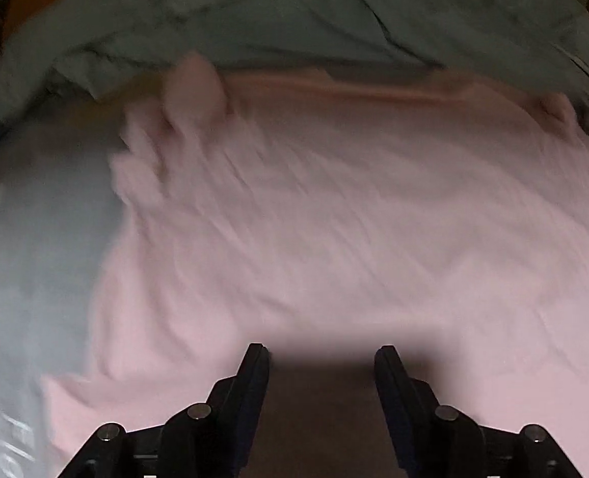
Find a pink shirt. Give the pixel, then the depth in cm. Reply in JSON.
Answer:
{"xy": [345, 238], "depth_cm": 16.5}

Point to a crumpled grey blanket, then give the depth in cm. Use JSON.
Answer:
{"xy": [294, 19], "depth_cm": 36.3}

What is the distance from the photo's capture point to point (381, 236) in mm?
165

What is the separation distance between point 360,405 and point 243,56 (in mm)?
428

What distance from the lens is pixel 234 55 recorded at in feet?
1.24

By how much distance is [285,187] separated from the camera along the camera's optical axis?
0.633 feet

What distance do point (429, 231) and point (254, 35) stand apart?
378mm

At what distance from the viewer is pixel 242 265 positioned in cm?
15.6

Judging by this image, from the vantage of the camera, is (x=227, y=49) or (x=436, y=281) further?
(x=227, y=49)

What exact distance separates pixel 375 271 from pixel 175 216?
0.12 metres

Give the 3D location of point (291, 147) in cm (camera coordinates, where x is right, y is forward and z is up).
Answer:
(-0.3, 22.2, 6.7)

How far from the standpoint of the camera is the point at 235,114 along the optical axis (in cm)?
25.9

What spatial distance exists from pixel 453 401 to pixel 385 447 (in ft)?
0.12

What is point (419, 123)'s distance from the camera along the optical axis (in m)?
0.25

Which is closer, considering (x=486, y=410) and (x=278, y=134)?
(x=486, y=410)

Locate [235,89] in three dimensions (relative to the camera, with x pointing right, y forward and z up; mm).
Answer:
(-61, 288, 152)

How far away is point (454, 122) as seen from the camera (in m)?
0.25

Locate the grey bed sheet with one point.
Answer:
(3,330)

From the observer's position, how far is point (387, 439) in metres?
0.10

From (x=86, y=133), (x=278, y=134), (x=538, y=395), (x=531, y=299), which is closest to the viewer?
(x=538, y=395)
